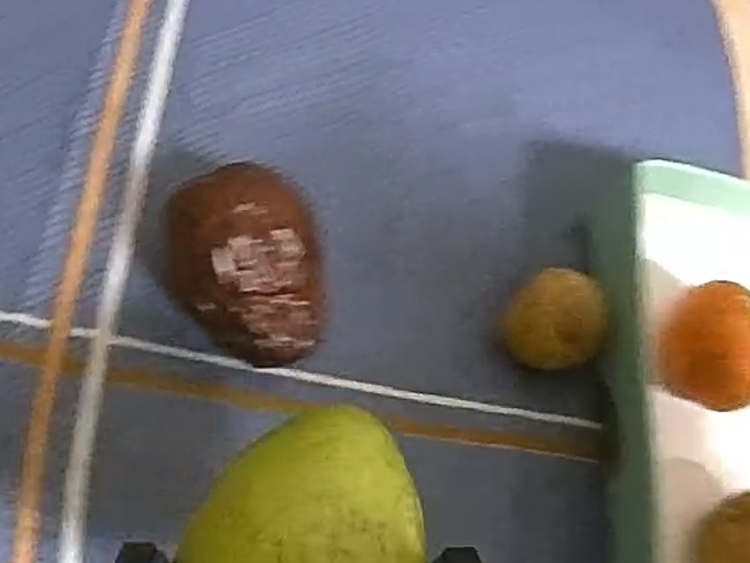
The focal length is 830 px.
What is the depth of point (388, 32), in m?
0.225
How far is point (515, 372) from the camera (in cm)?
20.0
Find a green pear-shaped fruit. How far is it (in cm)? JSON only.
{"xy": [300, 556], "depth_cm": 11.1}
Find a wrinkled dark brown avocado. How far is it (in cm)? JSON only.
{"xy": [241, 241], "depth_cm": 16.7}
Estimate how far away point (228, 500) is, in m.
0.120
